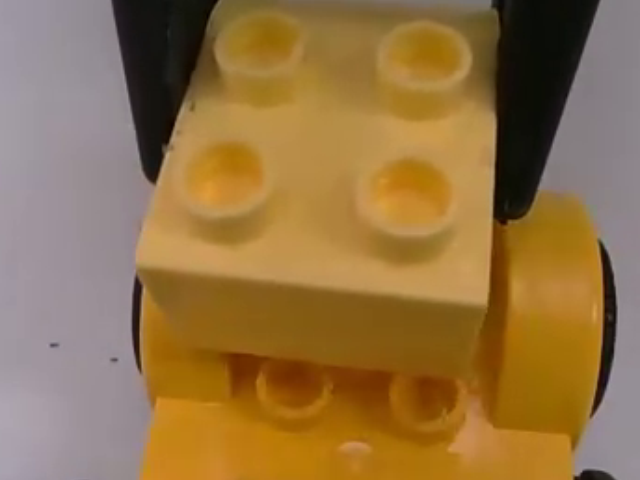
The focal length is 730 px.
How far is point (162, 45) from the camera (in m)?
0.072
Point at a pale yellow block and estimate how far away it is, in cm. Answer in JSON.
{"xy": [317, 231], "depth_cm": 6.7}
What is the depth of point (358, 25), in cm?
7.7
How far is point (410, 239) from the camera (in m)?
0.064
